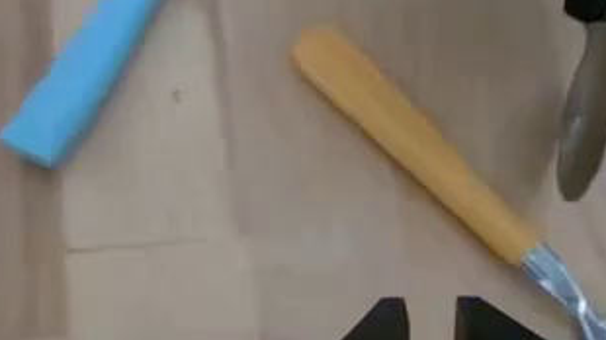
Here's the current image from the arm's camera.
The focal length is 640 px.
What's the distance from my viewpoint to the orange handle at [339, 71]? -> 0.190 metres
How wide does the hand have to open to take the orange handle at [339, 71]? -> 0.015 metres
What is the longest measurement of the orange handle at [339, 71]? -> 0.095 metres
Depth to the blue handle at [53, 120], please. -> 0.161 metres
